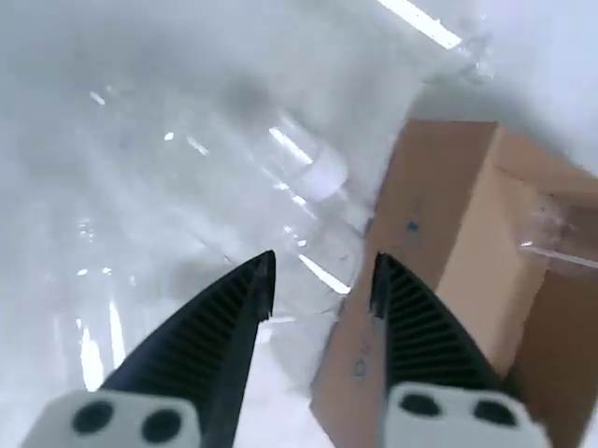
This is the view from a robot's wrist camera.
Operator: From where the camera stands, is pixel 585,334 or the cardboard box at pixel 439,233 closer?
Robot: the cardboard box at pixel 439,233
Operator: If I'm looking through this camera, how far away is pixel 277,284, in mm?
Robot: roughly 199 mm
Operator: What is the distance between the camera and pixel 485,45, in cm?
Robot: roughly 22.5 cm
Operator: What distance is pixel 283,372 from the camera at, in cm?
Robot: roughly 20.6 cm
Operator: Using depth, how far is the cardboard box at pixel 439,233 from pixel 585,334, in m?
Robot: roughly 0.139 m
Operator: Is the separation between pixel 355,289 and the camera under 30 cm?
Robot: yes
